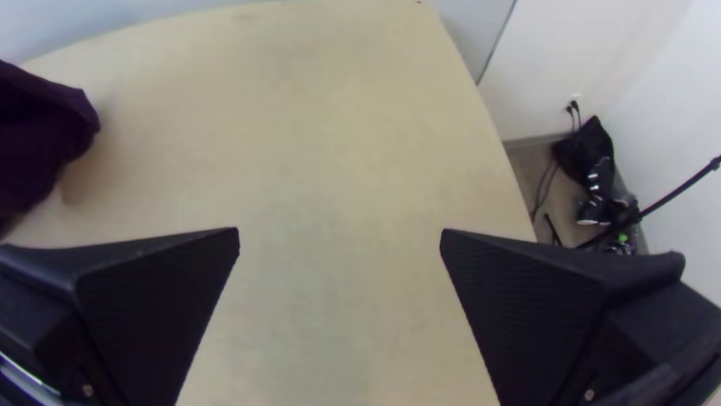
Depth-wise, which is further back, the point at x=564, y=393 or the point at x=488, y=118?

point at x=488, y=118

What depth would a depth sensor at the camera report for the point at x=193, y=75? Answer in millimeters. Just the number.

371

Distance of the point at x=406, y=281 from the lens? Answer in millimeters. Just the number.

301

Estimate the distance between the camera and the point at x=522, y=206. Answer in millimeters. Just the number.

341

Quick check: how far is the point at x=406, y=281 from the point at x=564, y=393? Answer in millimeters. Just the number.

254

